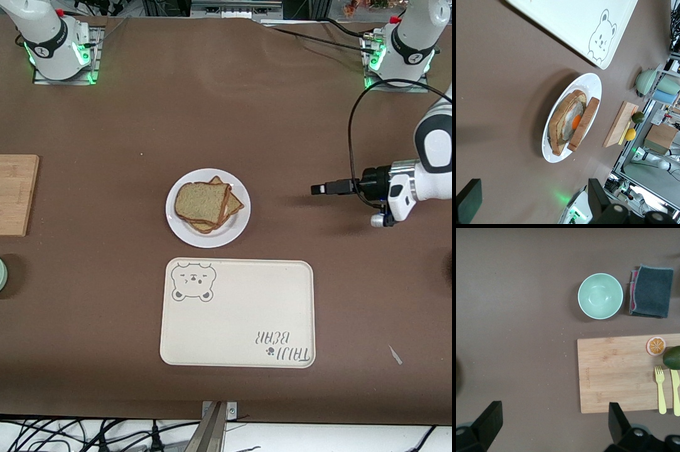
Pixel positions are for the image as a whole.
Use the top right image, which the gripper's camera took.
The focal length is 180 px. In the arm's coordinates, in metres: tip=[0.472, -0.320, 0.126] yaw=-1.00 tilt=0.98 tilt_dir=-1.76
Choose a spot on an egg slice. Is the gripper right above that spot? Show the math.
Egg slice: pixel (573, 122)
Where the gripper would land: (463, 119)
Error right in the picture ≈ 0.195 m
Error up in the picture ≈ -0.115 m
Picture right, in the arm's axes = (cos(yaw), sin(yaw)) = (cos(-1.00), sin(-1.00)) = (0.540, -0.841)
Picture up, in the arm's axes = (-sin(yaw), cos(yaw)) = (0.841, 0.540)
Move = error right * picture right + error up * picture up = 0.195 * (0.540, -0.841) + (-0.115) * (0.841, 0.540) = (0.009, -0.226) m
New position = tip + move = (0.472, -0.320) + (0.009, -0.226) = (0.481, -0.546) m
Length of the move = sqrt(0.009^2 + (-0.226)^2) = 0.226 m
Lined up (within 0.02 m)? 0.226 >= 0.02, so no
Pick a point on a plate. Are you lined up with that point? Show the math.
Plate: pixel (588, 84)
Where the gripper would land: (463, 119)
Error right in the picture ≈ 0.271 m
Error up in the picture ≈ -0.061 m, after correcting for the viewing angle (in raw pixels, the point is above the landing spot)
Picture right, in the arm's axes = (cos(yaw), sin(yaw)) = (cos(-1.00), sin(-1.00)) = (0.540, -0.841)
Picture up, in the arm's axes = (-sin(yaw), cos(yaw)) = (0.841, 0.540)
Move = error right * picture right + error up * picture up = 0.271 * (0.540, -0.841) + (-0.061) * (0.841, 0.540) = (0.095, -0.261) m
New position = tip + move = (0.472, -0.320) + (0.095, -0.261) = (0.567, -0.581) m
Length of the move = sqrt(0.095^2 + (-0.261)^2) = 0.278 m
Lined up (within 0.02 m)? 0.278 >= 0.02, so no
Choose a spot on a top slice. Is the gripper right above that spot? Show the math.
Top slice: pixel (586, 124)
Where the gripper would land: (463, 119)
Error right in the picture ≈ 0.186 m
Error up in the picture ≈ -0.092 m
Picture right, in the arm's axes = (cos(yaw), sin(yaw)) = (cos(-1.00), sin(-1.00)) = (0.540, -0.841)
Picture up, in the arm's axes = (-sin(yaw), cos(yaw)) = (0.841, 0.540)
Move = error right * picture right + error up * picture up = 0.186 * (0.540, -0.841) + (-0.092) * (0.841, 0.540) = (0.023, -0.206) m
New position = tip + move = (0.472, -0.320) + (0.023, -0.206) = (0.495, -0.526) m
Length of the move = sqrt(0.023^2 + (-0.206)^2) = 0.207 m
Lined up (within 0.02 m)? 0.207 >= 0.02, so no
